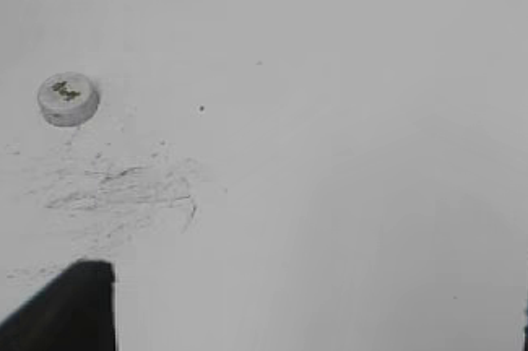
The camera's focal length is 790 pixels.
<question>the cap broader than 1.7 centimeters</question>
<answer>Yes.</answer>
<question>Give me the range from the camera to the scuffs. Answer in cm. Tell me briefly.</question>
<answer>Looks like 40.5 centimeters.</answer>
